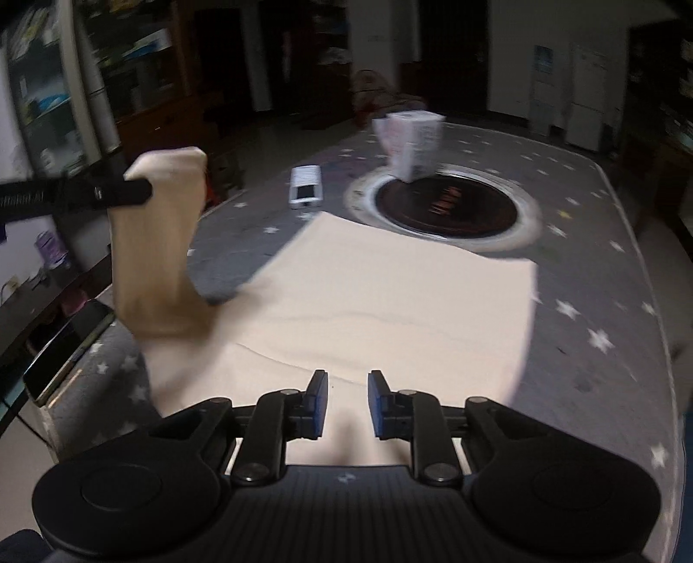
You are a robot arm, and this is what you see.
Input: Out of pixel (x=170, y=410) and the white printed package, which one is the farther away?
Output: The white printed package.
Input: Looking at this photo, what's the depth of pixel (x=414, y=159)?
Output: 514mm.
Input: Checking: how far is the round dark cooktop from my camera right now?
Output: 465mm.
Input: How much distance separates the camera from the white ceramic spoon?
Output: This image doesn't seem to have a white ceramic spoon in it.
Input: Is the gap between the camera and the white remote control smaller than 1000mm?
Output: Yep.
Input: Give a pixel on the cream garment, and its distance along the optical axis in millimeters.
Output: (x=390, y=312), 298mm
